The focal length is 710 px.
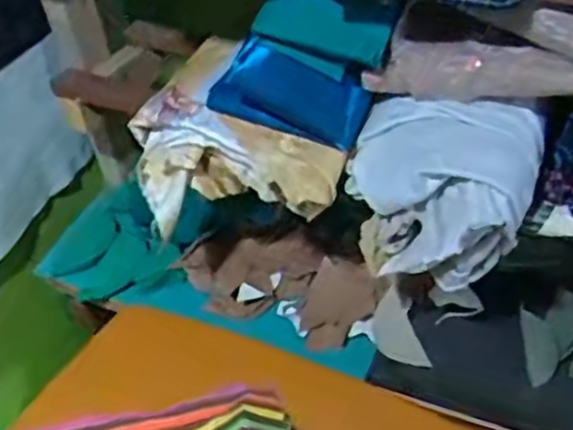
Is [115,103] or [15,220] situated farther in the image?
[15,220]

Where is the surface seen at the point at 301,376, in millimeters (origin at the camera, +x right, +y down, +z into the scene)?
(17, 183, 805)

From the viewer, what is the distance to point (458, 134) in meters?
0.67

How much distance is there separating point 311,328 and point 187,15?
1.576 ft

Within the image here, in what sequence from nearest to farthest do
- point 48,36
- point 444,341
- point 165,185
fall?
point 165,185, point 444,341, point 48,36

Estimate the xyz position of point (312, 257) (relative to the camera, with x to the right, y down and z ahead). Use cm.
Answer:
(3.7, 6.1, 101.0)

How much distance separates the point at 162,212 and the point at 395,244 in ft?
0.87

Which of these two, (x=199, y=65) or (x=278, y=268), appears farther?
(x=278, y=268)

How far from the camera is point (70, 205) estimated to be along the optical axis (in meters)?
1.23

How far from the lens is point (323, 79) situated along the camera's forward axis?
0.72m

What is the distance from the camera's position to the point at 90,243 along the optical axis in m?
1.06

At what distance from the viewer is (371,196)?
722 millimetres

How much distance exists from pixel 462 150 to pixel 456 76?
7.0cm

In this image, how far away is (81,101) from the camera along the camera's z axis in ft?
3.12

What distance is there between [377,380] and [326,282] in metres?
0.15

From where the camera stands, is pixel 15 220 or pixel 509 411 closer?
pixel 509 411

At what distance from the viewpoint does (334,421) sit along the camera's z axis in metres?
0.78

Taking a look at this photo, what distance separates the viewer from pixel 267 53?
70.5 centimetres

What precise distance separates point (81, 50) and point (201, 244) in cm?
32.7

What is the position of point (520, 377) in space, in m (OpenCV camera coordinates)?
(0.285, 0.198, 0.848)

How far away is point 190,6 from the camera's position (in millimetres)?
1009

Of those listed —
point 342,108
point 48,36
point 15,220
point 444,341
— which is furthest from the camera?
point 15,220

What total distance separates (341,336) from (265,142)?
0.31 meters
